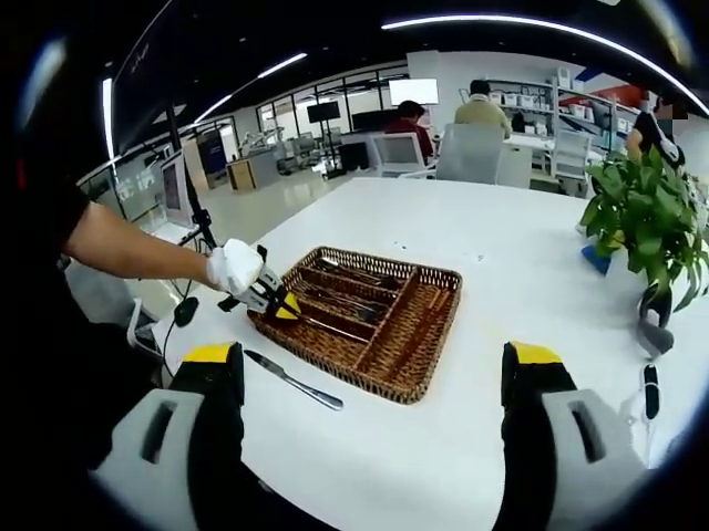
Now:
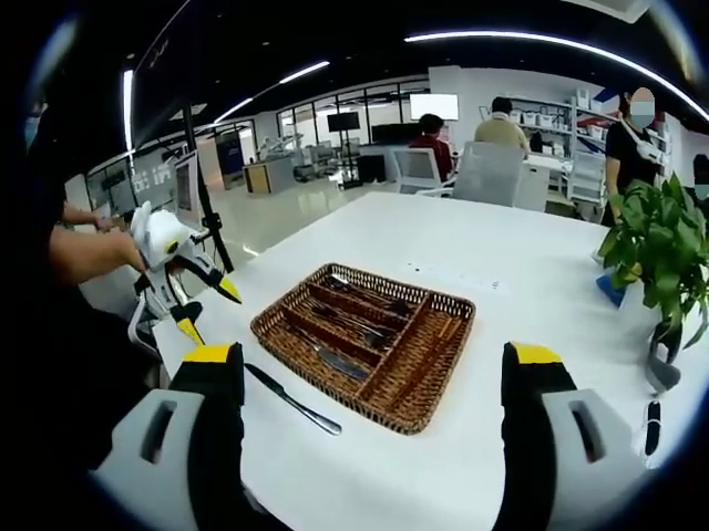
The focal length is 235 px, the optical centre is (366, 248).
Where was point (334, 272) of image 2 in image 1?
[323, 255]
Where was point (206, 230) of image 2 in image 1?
[196, 227]
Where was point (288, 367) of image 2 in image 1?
[286, 349]
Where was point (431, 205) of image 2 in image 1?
[416, 186]
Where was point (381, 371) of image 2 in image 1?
[376, 343]
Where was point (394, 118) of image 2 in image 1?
[375, 106]
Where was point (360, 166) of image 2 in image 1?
[343, 155]
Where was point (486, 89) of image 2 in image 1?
[465, 72]
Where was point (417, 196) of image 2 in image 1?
[401, 179]
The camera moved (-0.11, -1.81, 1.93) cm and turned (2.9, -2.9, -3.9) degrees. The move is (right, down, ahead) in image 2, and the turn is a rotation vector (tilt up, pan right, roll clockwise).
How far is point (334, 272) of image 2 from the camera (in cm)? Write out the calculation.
Match in image 1: (323, 255)
Lens distortion: small
With the camera's turn undone = (323, 255) rotated by (-2.9, 2.9, 3.9) degrees = (334, 264)
Disparity in y = 264 − 272 = -8 px, too small to triangulate
Depth ≈ 57.0 cm
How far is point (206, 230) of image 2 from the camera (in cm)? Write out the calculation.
Match in image 1: (196, 227)
Lens distortion: too large to triangulate
Depth ≈ 60.9 cm
